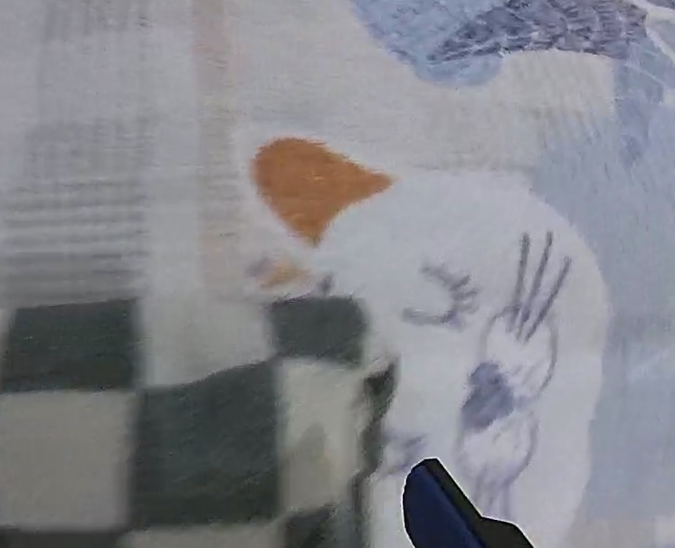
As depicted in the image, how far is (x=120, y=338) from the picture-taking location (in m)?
0.219

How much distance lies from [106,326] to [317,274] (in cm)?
9.6

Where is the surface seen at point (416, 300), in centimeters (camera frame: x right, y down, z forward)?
(3.8, 1.2, 26.4)

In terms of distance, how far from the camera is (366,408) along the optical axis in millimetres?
243

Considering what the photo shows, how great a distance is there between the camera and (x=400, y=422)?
0.251 meters

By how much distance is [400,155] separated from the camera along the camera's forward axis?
27.7 centimetres

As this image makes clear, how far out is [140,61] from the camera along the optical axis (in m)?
0.250

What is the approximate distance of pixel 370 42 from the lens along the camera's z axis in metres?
0.291

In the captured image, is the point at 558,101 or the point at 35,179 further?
the point at 558,101

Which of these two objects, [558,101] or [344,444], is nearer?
[344,444]

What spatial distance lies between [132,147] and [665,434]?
33.4 cm

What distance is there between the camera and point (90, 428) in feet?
0.685

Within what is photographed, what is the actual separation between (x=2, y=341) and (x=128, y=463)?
7.8 cm

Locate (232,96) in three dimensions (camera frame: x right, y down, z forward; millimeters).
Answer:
(-48, -87, 259)

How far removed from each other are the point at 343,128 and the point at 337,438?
0.481 feet

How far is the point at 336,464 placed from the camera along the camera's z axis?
9.02 inches

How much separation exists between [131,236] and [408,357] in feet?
0.449

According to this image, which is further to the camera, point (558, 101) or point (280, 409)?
point (558, 101)

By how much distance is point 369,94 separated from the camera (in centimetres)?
28.2

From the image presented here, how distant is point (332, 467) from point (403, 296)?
8.5 centimetres

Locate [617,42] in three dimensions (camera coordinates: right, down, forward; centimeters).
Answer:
(21.1, -16.4, 34.2)
